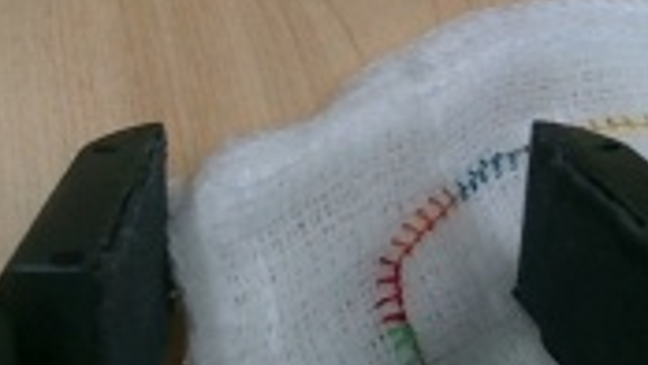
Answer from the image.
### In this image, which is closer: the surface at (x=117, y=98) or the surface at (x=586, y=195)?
surface at (x=586, y=195)

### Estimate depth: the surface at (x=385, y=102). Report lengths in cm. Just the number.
11.2

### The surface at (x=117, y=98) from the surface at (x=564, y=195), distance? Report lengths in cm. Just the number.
6.8

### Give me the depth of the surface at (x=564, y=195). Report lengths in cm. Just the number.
8.4

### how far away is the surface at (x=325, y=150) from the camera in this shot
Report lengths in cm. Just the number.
9.7

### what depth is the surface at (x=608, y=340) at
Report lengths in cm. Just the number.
7.7

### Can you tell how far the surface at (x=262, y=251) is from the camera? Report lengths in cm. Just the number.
9.1

